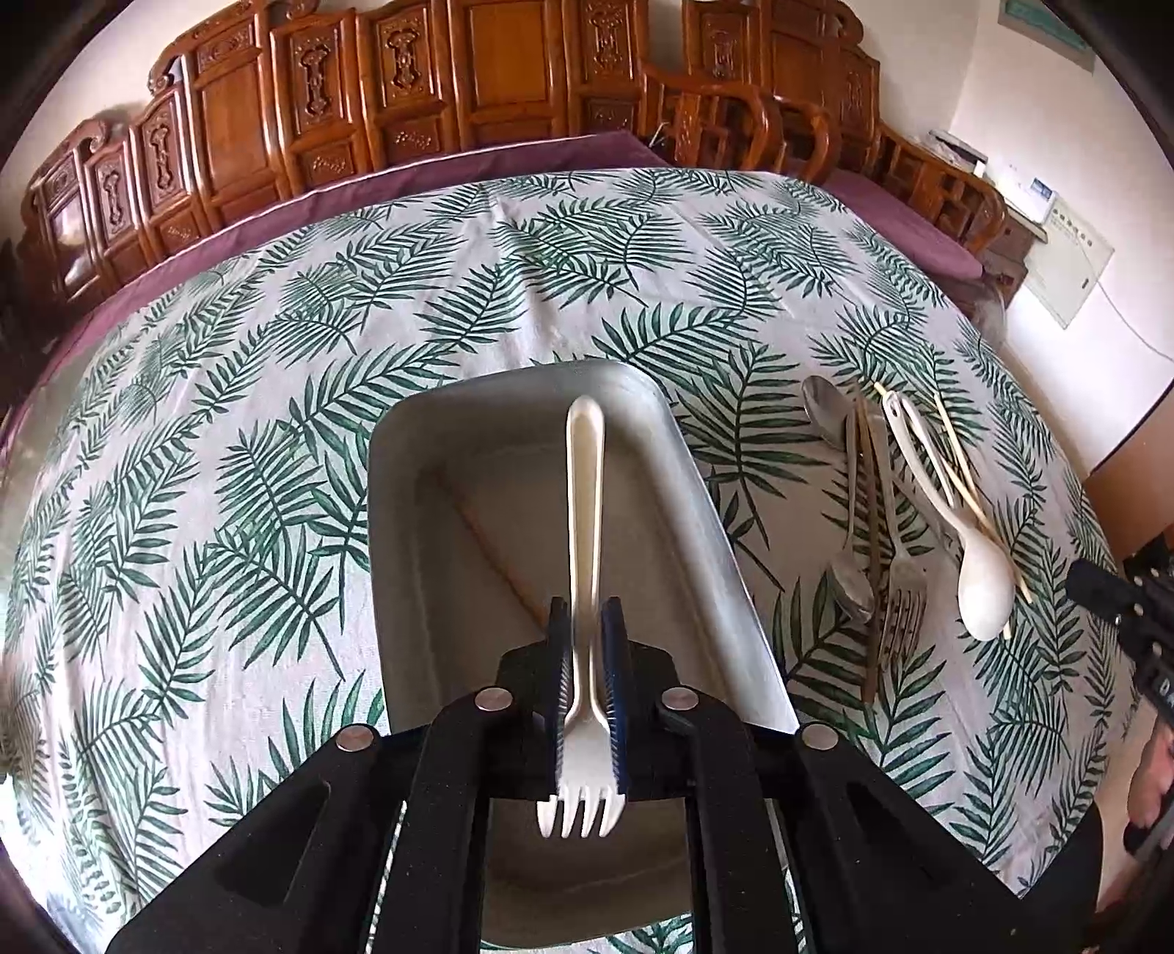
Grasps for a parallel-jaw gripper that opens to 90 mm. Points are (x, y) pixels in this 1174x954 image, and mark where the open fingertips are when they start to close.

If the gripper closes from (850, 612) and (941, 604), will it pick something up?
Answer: Yes

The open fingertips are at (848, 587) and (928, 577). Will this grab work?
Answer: Yes

